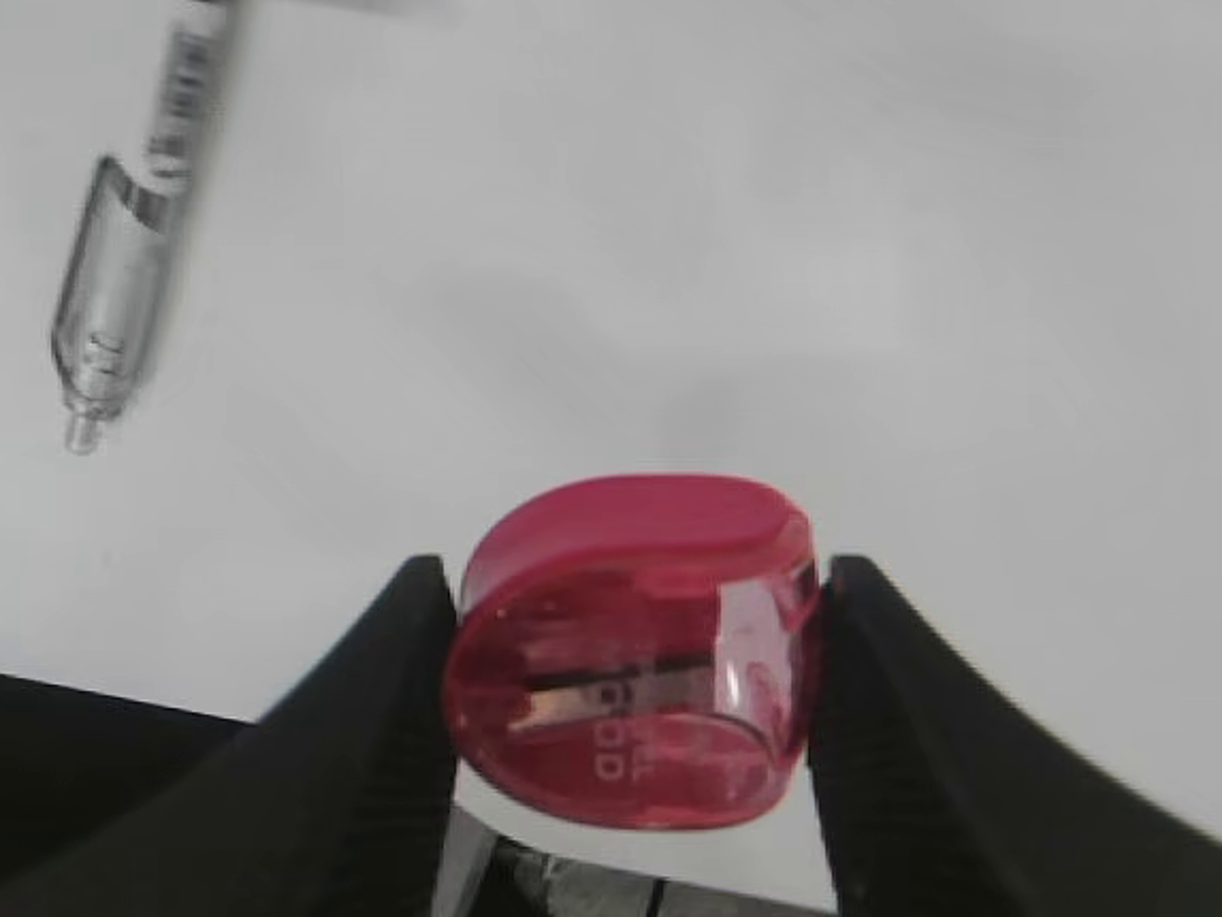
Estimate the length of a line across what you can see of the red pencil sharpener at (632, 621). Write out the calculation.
Actual size ≈ 3.8 cm
Endpoints: (632, 474), (632, 830)
Apparent size = 830 - 474 = 356 px
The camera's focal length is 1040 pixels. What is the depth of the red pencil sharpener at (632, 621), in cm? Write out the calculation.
Distance = focal length × actual size / apparent size = 1040 × 3.8 / 356 = 11.1 cm
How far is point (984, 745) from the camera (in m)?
0.078
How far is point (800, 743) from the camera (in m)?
0.115
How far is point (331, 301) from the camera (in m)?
0.194
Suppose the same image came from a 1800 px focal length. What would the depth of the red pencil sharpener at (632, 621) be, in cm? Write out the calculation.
Distance = focal length × actual size / apparent size = 1800 × 3.8 / 356 = 19.2 cm
